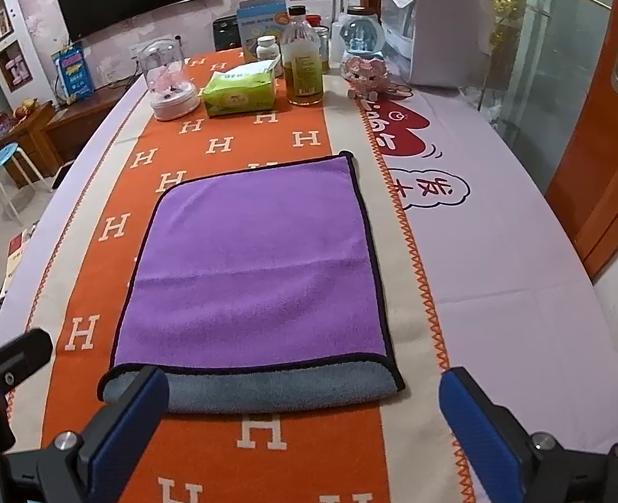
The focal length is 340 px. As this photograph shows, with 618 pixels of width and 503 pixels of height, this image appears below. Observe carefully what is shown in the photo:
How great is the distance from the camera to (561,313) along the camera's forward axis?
318mm

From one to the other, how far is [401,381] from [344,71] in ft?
2.12

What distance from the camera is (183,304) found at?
1.150 feet

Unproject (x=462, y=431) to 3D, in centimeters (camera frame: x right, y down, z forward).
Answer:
(5.0, 5.8, 8.9)

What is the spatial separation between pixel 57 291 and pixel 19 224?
211.3 centimetres

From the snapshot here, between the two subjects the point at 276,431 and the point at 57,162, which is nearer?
the point at 276,431

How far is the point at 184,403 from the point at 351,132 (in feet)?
1.58

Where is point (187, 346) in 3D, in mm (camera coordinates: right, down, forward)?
(-124, 96, 318)

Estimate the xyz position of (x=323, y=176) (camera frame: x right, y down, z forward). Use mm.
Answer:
(21, -105, 467)

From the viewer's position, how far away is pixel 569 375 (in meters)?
0.27

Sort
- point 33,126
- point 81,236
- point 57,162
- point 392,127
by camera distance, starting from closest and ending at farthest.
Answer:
point 81,236 < point 392,127 < point 33,126 < point 57,162

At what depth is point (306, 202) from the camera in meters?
0.44

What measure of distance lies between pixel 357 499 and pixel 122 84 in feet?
8.66

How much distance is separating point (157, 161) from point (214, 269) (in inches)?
11.58

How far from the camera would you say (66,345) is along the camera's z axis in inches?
12.79

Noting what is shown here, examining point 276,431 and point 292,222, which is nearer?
point 276,431

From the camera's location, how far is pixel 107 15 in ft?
5.10

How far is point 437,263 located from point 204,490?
343mm

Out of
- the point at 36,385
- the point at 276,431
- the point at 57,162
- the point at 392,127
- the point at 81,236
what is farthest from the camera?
the point at 57,162

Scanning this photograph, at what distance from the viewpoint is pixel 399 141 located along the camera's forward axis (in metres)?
0.53

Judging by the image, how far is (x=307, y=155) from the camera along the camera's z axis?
0.52 meters

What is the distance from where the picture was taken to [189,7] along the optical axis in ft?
5.58

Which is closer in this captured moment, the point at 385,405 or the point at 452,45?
the point at 385,405
